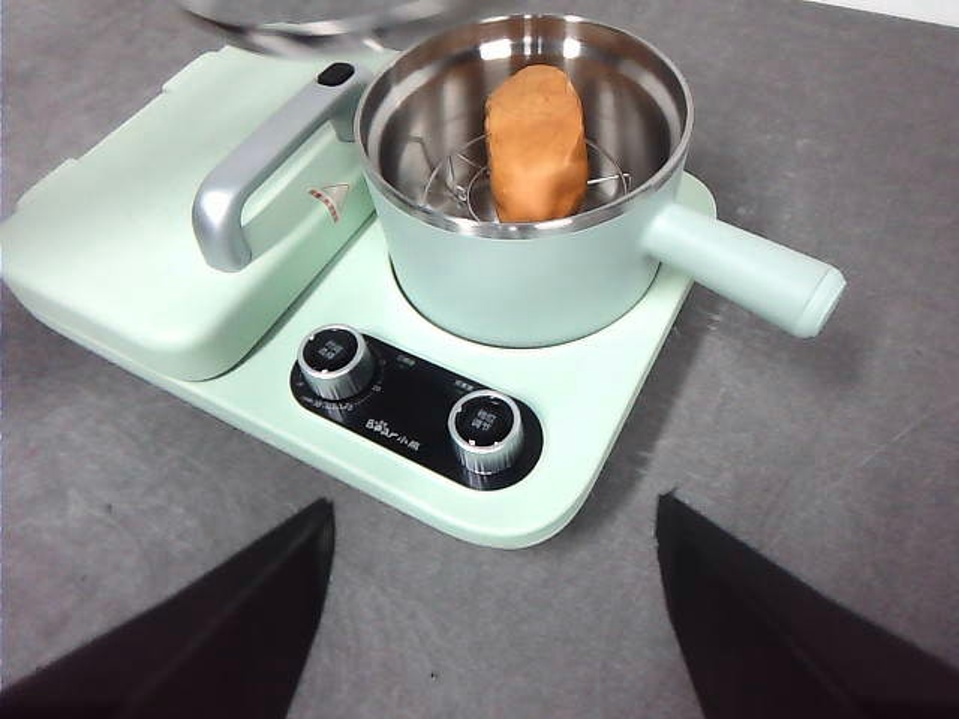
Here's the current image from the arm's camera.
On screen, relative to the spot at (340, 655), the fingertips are higher.
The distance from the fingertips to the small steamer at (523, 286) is 19 centimeters.
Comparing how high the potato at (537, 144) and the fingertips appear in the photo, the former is higher.
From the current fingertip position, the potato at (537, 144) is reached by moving 2 centimeters to the right, 5 centimeters up and 22 centimeters forward.
